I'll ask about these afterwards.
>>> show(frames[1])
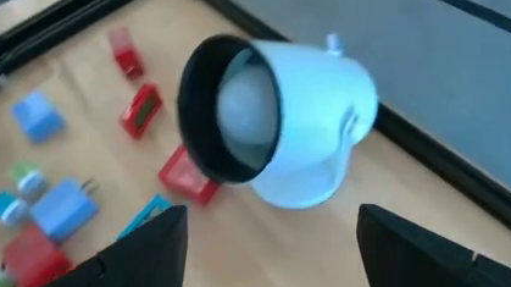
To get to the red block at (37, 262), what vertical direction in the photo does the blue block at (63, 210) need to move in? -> down
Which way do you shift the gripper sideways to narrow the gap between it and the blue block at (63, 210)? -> left
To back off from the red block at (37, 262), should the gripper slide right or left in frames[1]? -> right
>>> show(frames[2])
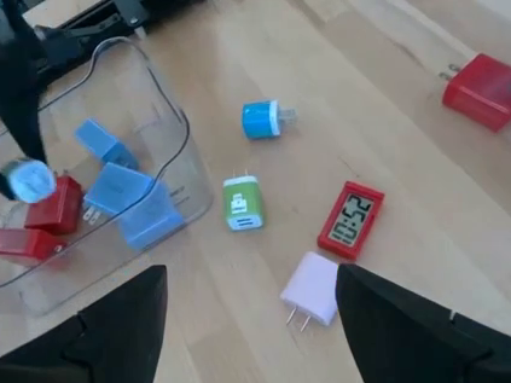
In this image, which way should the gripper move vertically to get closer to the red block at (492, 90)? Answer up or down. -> up
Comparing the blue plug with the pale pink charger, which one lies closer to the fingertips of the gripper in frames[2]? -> the pale pink charger
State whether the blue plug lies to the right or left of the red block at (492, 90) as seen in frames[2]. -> left
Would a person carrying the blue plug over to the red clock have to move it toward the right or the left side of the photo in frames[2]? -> right
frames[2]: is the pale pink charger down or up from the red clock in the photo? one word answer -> down
